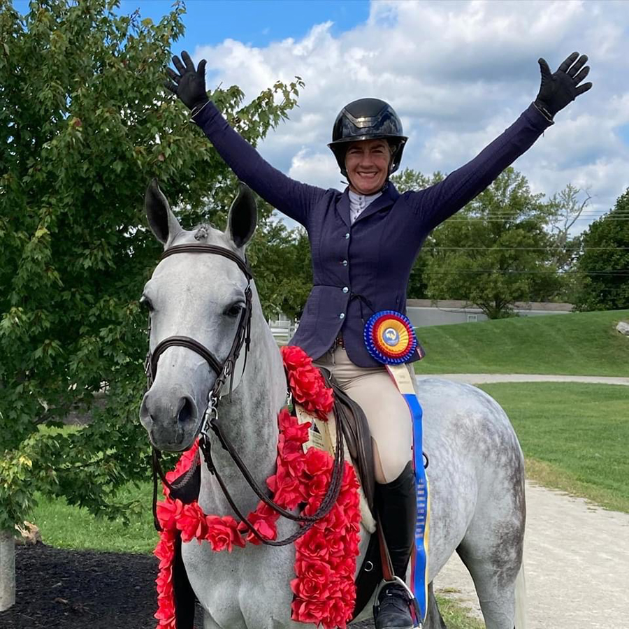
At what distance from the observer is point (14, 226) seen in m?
4.69

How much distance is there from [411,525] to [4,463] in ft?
8.25

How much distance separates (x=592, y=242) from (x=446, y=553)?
186ft

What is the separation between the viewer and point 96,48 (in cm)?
508

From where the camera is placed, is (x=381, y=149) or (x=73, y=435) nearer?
(x=381, y=149)

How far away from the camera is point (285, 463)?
283 cm

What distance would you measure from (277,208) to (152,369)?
1.65 meters

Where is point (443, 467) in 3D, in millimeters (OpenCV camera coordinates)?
(655, 776, 3824)

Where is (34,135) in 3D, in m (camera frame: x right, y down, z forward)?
(-1.90, -1.22, 5.11)

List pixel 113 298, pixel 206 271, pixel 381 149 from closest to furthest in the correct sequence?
pixel 206 271 → pixel 381 149 → pixel 113 298

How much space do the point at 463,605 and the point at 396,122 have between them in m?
4.41

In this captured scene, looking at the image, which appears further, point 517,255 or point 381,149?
point 517,255

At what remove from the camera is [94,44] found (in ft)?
16.6

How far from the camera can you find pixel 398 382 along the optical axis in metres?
3.37

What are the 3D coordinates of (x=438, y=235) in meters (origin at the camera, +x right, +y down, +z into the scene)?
(9.00, -5.70, 54.59)

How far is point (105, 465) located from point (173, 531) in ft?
6.96

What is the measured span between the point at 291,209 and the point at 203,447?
57.0 inches

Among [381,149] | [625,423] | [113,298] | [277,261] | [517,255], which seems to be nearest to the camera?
[381,149]

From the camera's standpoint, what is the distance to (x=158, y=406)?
209cm

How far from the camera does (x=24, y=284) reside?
15.1 feet

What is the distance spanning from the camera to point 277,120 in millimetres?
5336

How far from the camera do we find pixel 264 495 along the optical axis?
8.89ft

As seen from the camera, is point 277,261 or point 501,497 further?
point 277,261
